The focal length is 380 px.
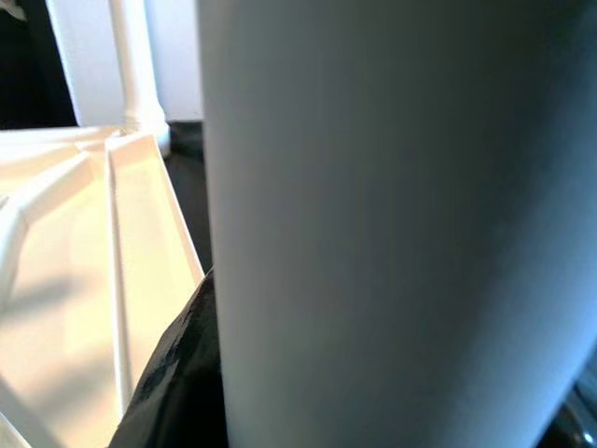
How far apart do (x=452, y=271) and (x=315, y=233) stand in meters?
0.019

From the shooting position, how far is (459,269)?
50mm

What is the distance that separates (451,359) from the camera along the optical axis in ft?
0.180

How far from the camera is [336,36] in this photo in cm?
4.3

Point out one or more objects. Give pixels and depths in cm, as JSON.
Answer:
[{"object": "leg", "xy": [393, 216], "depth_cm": 4.9}]

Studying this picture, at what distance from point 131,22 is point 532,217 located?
0.572 meters

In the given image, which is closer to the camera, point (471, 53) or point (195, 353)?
point (471, 53)

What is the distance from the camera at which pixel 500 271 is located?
5.0cm

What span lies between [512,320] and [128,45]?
22.55 inches

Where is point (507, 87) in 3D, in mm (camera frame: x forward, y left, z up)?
(43, -24, 15)

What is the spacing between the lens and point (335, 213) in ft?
0.164

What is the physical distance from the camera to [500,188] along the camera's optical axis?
0.046 metres

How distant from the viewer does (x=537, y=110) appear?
0.141ft

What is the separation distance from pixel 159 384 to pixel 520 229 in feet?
0.189

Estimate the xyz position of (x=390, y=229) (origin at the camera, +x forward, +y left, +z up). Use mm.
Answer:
(49, -12, -1)

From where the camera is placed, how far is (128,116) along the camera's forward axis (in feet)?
1.740
